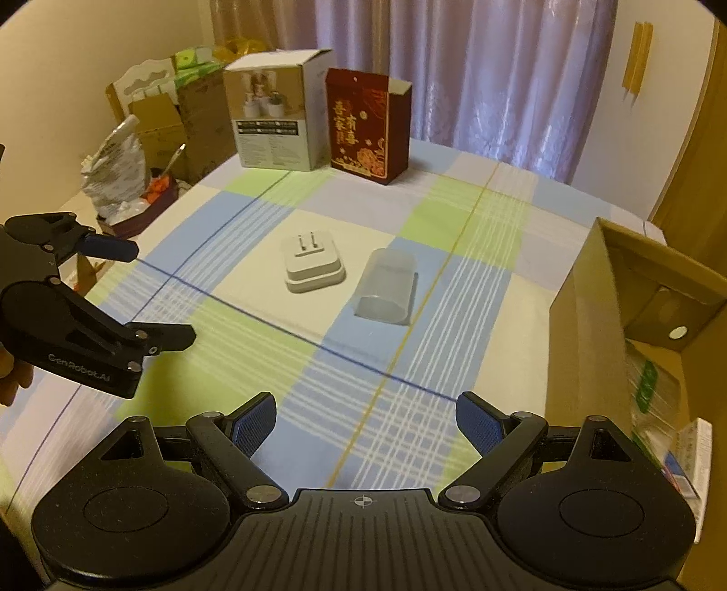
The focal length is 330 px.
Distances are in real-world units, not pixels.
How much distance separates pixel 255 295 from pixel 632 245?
376mm

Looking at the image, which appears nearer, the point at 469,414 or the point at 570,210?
the point at 469,414

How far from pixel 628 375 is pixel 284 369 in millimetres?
266

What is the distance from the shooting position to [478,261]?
0.377 m

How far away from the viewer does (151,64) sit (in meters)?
0.919

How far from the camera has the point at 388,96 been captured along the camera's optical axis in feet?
1.172

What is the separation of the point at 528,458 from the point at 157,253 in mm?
471

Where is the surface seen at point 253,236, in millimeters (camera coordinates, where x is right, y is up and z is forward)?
(-138, 101, 409)

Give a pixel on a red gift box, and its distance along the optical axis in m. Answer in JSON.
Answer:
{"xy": [368, 127], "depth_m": 0.409}

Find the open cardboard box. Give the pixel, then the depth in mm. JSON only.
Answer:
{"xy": [586, 291], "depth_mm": 232}

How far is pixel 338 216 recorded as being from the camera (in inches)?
16.86

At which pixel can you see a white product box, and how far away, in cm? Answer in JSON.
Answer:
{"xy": [277, 118], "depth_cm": 43.0}

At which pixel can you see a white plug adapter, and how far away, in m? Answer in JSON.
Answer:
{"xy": [314, 268], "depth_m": 0.339}

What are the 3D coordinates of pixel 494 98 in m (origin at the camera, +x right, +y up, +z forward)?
(0.531, 0.870, 1.089)

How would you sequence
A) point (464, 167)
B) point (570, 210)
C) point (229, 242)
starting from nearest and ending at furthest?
1. point (229, 242)
2. point (570, 210)
3. point (464, 167)

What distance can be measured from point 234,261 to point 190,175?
88.4cm

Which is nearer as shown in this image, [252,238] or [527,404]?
[527,404]

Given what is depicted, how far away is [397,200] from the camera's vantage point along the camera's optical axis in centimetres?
44.8

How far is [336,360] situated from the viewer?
30.3cm

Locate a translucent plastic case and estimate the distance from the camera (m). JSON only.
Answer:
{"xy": [386, 291], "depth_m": 0.348}

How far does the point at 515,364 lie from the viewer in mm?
296

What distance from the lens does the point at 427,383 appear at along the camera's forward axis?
288 millimetres
